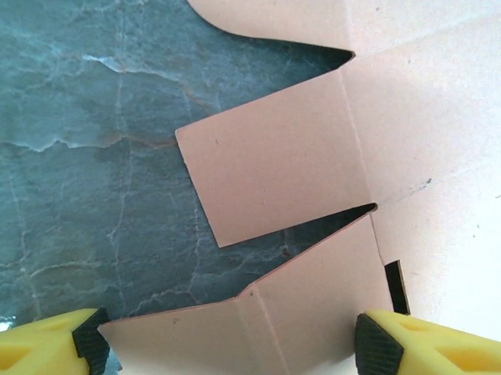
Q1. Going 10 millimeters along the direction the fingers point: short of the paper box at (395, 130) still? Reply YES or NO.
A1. YES.

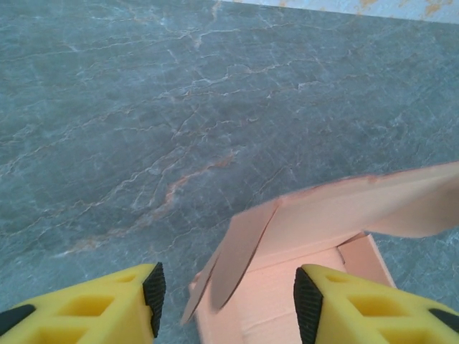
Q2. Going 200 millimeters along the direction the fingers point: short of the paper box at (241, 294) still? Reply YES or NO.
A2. NO.

